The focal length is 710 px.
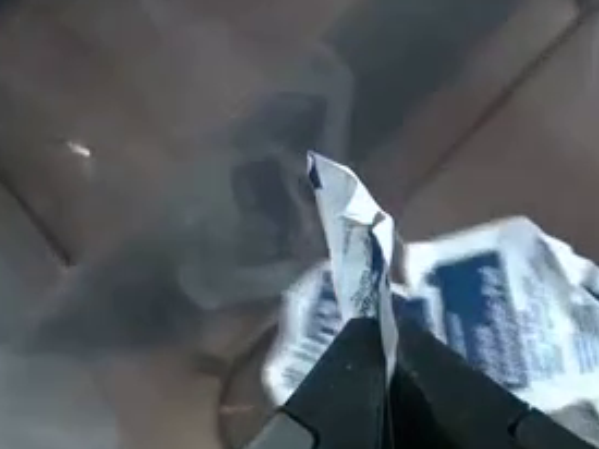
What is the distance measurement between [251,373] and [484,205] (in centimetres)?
7.9

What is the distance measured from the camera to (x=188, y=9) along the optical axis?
233 millimetres

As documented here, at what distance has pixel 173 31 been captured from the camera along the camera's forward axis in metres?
0.232

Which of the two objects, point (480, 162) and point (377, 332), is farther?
point (480, 162)

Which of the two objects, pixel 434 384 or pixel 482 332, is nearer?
pixel 434 384

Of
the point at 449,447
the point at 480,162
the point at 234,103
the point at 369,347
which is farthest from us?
the point at 234,103

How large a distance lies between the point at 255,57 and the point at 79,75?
0.061 m

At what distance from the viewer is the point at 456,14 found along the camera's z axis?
0.673 ft

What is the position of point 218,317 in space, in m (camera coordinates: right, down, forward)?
(-0.023, 0.026, 0.202)

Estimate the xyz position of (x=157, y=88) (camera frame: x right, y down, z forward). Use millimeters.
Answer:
(-45, -43, 228)

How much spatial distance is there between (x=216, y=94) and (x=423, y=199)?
74 millimetres

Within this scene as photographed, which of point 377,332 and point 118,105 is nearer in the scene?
point 377,332

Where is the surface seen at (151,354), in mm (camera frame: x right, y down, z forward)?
(-42, 37, 206)

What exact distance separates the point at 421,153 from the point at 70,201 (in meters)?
0.110

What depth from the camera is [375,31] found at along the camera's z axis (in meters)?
0.211

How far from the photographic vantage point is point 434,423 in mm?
74

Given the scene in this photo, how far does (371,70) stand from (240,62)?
0.042 meters

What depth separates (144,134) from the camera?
0.739 ft

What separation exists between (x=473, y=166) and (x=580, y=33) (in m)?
0.048

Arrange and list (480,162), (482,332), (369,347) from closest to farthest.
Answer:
(369,347) → (482,332) → (480,162)

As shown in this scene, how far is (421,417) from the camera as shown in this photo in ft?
0.261

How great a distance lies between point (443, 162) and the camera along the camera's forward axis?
19.6 centimetres

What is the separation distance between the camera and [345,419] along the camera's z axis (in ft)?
0.235
